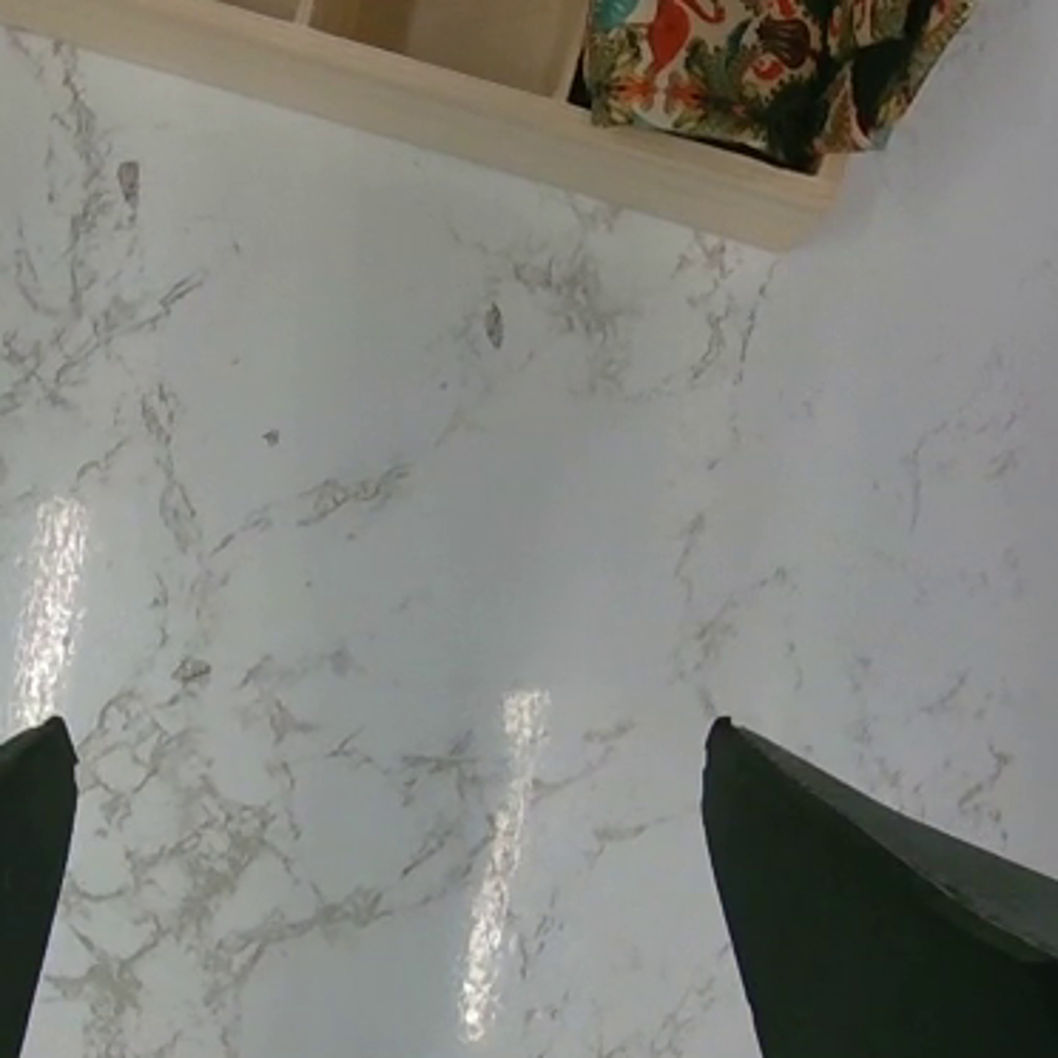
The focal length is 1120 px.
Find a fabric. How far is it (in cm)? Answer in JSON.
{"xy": [775, 35], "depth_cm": 28.5}
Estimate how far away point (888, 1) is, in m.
0.24
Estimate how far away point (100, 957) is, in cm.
38.2
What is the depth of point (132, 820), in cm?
37.8
